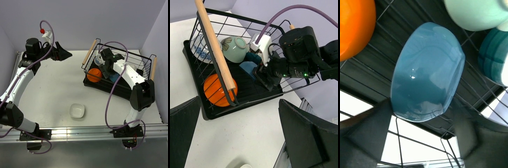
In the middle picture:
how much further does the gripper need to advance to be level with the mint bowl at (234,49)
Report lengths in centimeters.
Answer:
36.0cm.
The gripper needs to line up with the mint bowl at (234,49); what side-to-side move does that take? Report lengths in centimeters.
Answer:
Left: 3.7cm.
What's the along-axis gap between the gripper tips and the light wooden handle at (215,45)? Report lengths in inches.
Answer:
7.0in.
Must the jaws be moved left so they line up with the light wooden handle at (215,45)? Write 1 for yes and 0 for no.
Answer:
1
